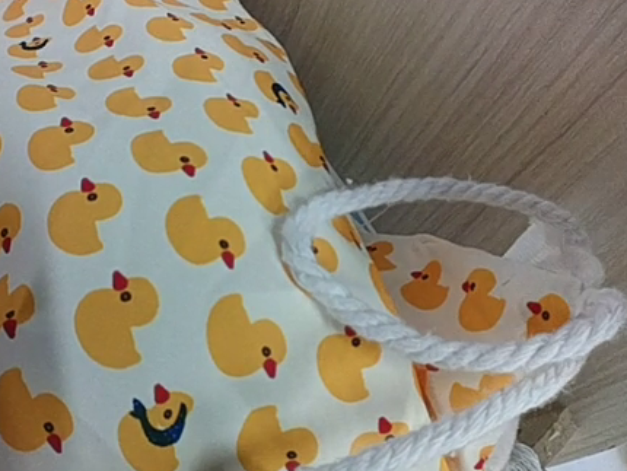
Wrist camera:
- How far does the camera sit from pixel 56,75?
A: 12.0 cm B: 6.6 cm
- A
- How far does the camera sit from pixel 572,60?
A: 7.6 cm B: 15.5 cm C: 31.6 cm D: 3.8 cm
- B
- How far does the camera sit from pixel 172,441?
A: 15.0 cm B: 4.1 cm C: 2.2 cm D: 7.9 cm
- D
